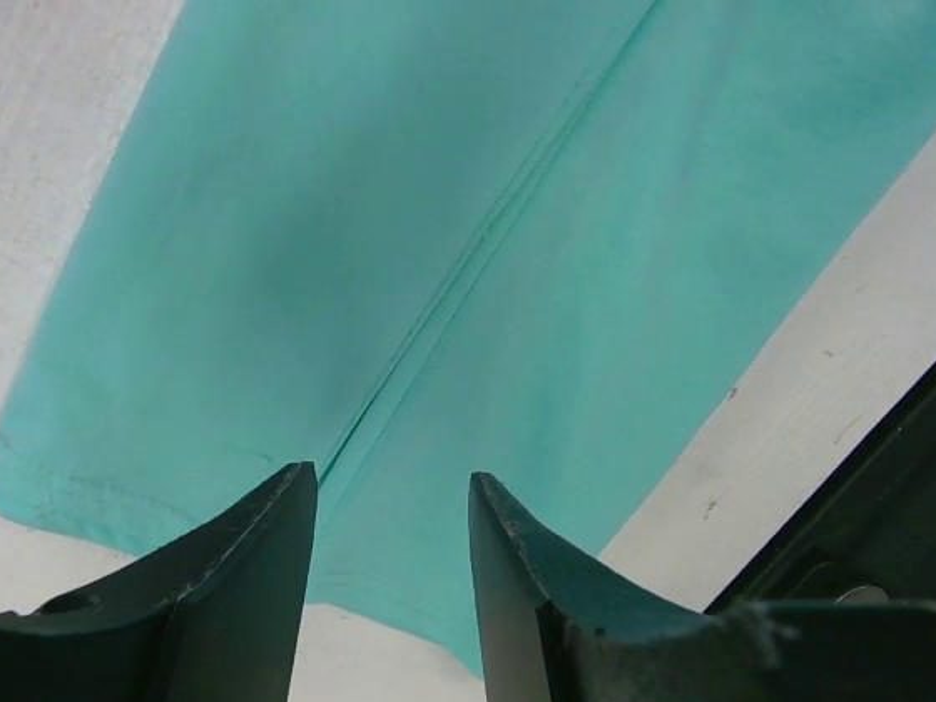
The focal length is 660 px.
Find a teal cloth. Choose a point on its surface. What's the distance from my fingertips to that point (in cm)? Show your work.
Where the fingertips would meet: at (388, 484), depth ≈ 14.9 cm
Teal cloth: at (408, 246), depth ≈ 21.3 cm
Forward = object depth − fingertip depth = 21.3 − 14.9 = 6.4 cm
Right of the fingertips ≈ 0.4 cm
Down from the fingertips ≈ -7.0 cm
Total distance = √(forward² + right² + down²) = √(6.4² + 0.4² + (-7.0)²) = 9.5 cm
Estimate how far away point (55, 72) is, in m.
0.183
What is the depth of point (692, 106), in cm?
20.7
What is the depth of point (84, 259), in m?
0.202
